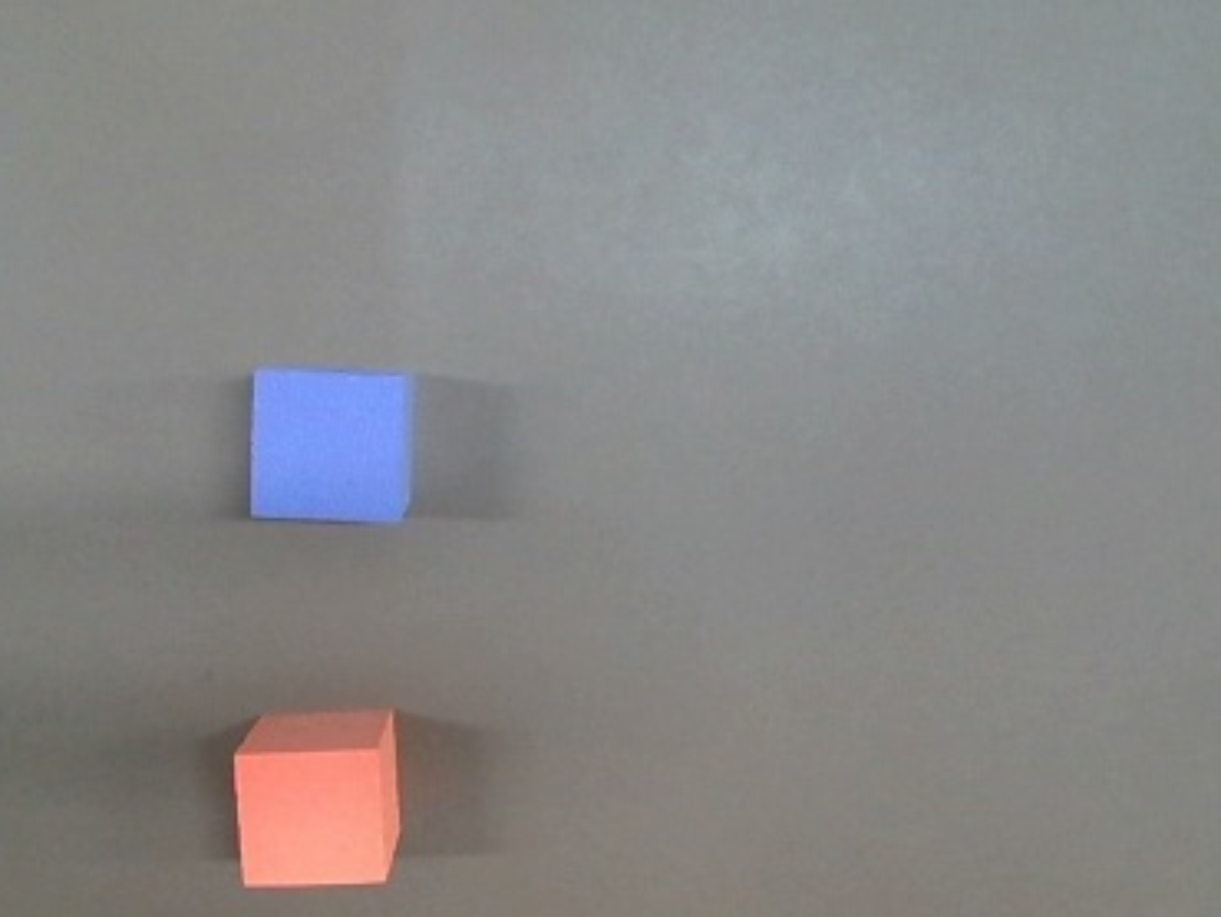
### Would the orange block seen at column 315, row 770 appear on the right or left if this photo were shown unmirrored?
Left.

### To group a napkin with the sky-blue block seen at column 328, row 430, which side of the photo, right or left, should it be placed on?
Left.

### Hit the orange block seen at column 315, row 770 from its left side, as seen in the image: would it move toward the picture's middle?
Yes.

